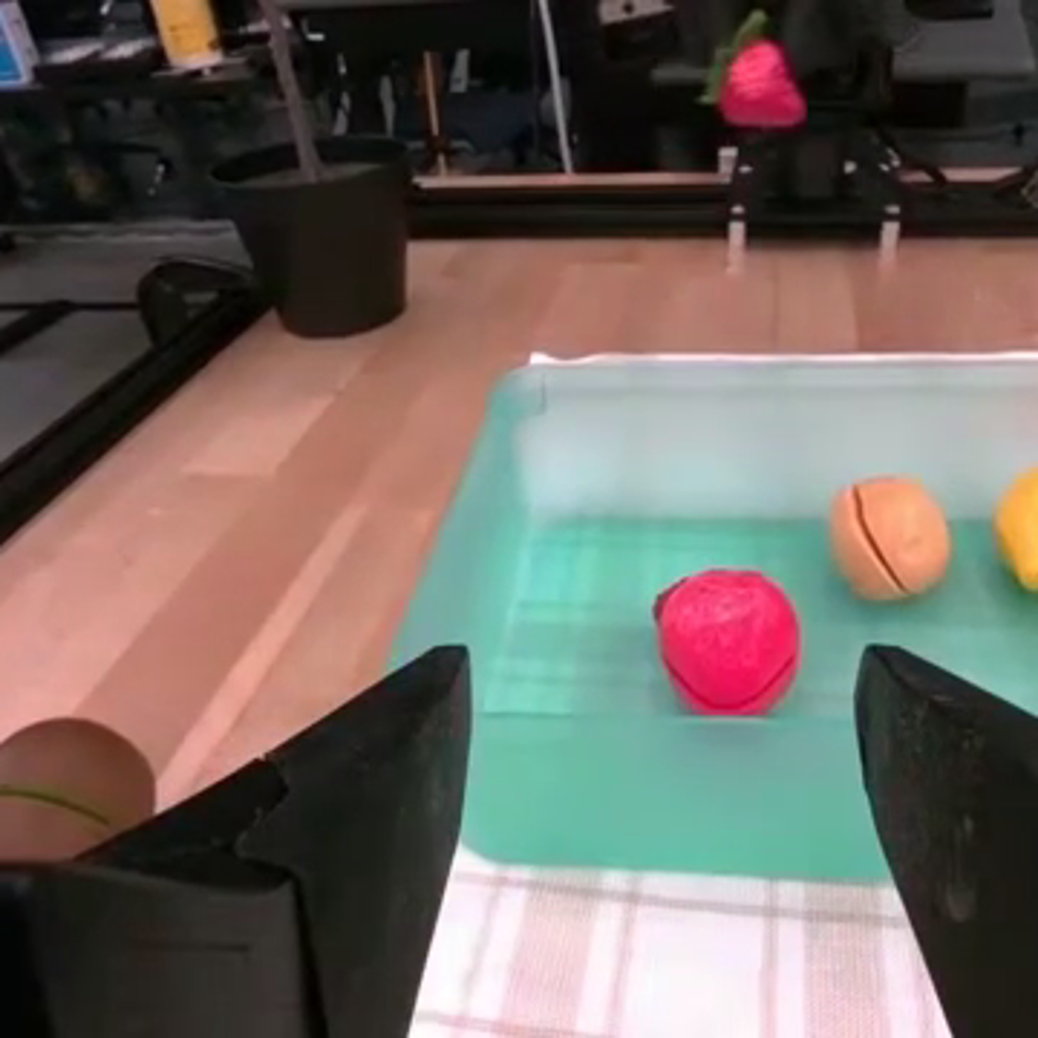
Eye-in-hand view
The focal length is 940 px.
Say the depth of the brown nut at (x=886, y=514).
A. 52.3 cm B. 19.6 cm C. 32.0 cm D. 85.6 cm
C
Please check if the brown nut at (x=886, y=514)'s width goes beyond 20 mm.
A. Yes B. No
A
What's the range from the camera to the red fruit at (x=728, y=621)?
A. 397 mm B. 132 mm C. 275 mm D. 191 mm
C
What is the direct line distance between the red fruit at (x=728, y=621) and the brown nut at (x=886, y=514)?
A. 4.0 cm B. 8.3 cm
B
